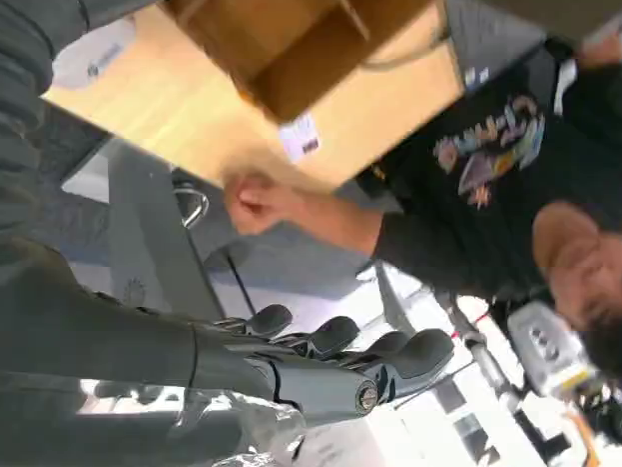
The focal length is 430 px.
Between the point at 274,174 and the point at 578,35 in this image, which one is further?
the point at 274,174

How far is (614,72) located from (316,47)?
653 millimetres

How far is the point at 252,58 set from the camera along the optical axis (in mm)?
364

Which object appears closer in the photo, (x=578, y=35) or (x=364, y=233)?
(x=578, y=35)

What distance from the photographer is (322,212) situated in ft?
2.400

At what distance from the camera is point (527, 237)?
79.8 centimetres

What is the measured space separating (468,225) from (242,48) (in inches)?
24.92

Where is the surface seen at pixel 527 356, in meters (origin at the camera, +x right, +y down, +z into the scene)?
(0.857, 0.486, 1.669)

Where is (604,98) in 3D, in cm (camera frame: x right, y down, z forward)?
(51.0, -23.5, 73.1)

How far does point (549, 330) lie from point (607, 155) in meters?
1.091

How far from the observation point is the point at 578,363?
1.542m

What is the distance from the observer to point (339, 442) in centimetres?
490.9

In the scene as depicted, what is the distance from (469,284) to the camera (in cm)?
85.3

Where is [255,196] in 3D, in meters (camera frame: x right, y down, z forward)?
(-0.081, -0.054, 0.635)

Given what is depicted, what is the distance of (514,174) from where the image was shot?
820mm

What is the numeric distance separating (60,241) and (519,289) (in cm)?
169.1

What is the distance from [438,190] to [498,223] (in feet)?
0.457

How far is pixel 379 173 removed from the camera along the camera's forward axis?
1.037 m

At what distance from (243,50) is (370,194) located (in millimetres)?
713

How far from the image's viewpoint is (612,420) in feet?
5.257
